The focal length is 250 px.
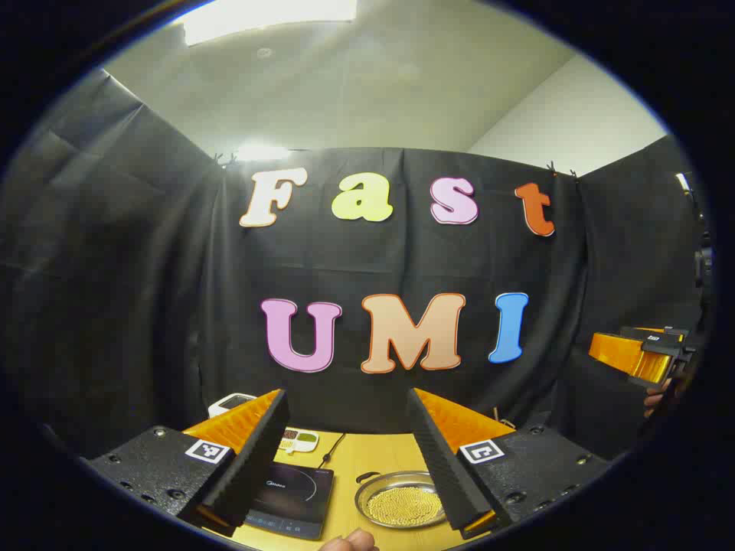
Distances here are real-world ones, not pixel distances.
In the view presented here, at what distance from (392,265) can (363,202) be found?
30.6 cm

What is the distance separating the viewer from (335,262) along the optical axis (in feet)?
2.79

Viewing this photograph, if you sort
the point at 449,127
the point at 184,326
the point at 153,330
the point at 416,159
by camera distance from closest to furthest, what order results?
1. the point at 153,330
2. the point at 184,326
3. the point at 416,159
4. the point at 449,127

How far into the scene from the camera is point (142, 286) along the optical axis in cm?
57.8

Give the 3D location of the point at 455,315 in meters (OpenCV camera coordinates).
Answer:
(0.301, 0.152, 0.781)

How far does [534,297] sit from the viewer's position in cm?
77.5

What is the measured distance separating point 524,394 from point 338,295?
2.749 ft

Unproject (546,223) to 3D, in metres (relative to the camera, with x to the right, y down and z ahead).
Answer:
(0.773, -0.256, 0.824)

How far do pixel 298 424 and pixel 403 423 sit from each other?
40.4cm

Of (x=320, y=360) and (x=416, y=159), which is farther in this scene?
(x=416, y=159)

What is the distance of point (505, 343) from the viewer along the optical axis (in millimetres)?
748

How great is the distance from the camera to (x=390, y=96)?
152.7 centimetres

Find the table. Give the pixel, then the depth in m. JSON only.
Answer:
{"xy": [372, 458], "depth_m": 0.573}

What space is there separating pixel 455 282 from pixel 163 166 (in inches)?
49.53

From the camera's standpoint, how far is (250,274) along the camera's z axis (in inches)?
33.88

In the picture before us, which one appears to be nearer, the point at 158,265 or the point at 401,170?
the point at 158,265

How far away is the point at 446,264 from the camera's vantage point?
820mm

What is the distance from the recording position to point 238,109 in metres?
1.52
